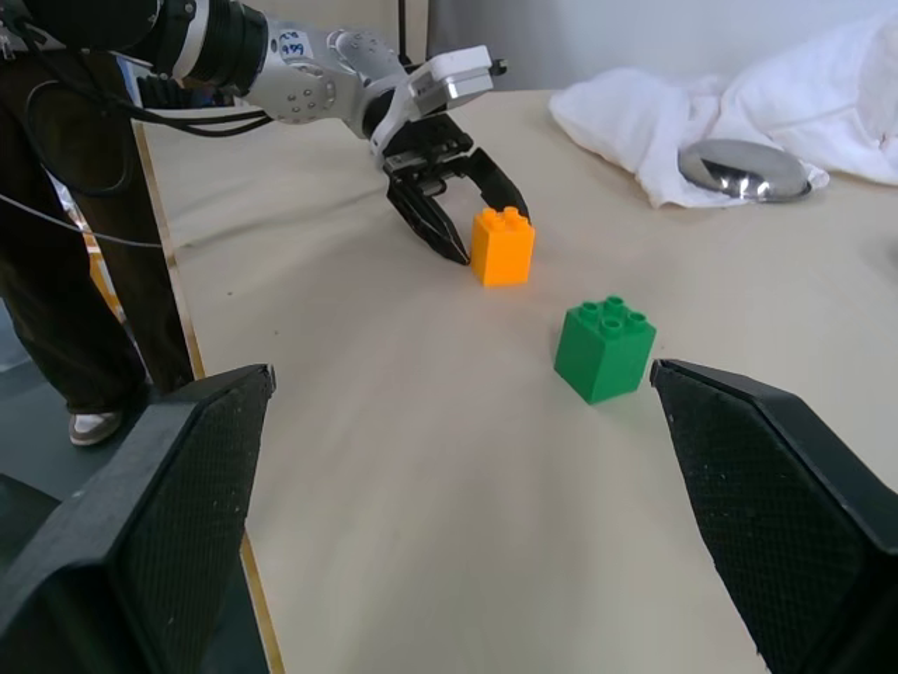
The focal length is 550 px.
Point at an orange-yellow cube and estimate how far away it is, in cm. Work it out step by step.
Location: (503, 235)
Edges: (503, 212), (503, 284)
Apparent size = 284 - 212 = 72 px
Actual size ≈ 4.6 cm
Depth = focal length × actual size / apparent size = 550 × 4.6 / 72 = 35.1 cm
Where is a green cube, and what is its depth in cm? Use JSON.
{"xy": [606, 343], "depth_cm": 25.9}
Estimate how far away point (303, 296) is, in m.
0.343
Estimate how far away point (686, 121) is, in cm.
59.2
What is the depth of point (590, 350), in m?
0.268
